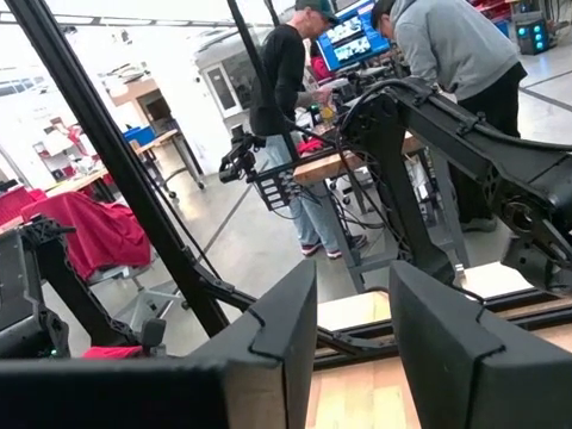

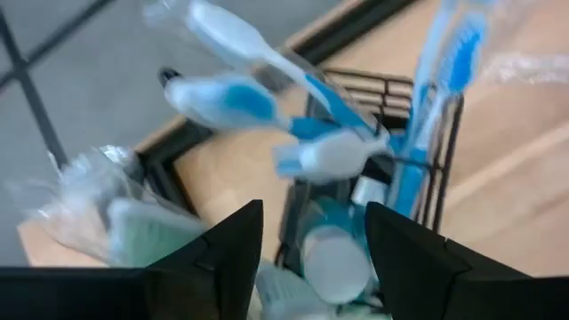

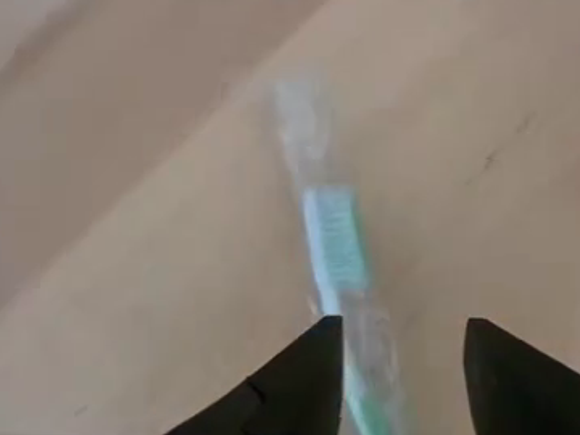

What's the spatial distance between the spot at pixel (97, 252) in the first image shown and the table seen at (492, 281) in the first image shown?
The vector from the spot at pixel (97, 252) in the first image shown to the table seen at (492, 281) in the first image shown has a length of 2.45 m.

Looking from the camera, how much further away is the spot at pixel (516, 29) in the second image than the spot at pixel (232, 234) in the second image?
The extra depth of the spot at pixel (516, 29) in the second image over the spot at pixel (232, 234) in the second image is 0.15 m.

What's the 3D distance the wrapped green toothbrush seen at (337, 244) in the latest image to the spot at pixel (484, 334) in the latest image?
A straight line from the wrapped green toothbrush seen at (337, 244) in the latest image to the spot at pixel (484, 334) in the latest image would be 0.08 m long.

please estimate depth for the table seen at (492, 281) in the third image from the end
The estimated depth of the table seen at (492, 281) in the third image from the end from the camera is 0.68 m.

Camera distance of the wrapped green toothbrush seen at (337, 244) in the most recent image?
Along the camera's viewing axis, the wrapped green toothbrush seen at (337, 244) in the most recent image is 0.17 m out.

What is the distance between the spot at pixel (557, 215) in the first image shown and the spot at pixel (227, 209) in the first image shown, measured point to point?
The vector from the spot at pixel (557, 215) in the first image shown to the spot at pixel (227, 209) in the first image shown has a length of 4.40 m.

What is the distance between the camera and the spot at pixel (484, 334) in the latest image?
The spot at pixel (484, 334) in the latest image appears at a camera distance of 0.09 m.

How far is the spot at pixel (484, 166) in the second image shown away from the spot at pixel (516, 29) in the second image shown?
A straight line from the spot at pixel (484, 166) in the second image shown to the spot at pixel (516, 29) in the second image shown would be 0.11 m long.

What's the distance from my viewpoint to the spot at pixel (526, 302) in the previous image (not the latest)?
The spot at pixel (526, 302) in the previous image (not the latest) has a depth from the camera of 0.04 m.

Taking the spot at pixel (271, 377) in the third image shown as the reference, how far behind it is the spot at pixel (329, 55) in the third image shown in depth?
The depth offset of the spot at pixel (329, 55) in the third image shown relative to the spot at pixel (271, 377) in the third image shown is 0.10 m.

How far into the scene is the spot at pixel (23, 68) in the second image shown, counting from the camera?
From the lens, the spot at pixel (23, 68) in the second image shown is about 1.43 m away.

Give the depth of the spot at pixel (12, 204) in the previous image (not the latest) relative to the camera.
From the lens, the spot at pixel (12, 204) in the previous image (not the latest) is about 1.37 m away.

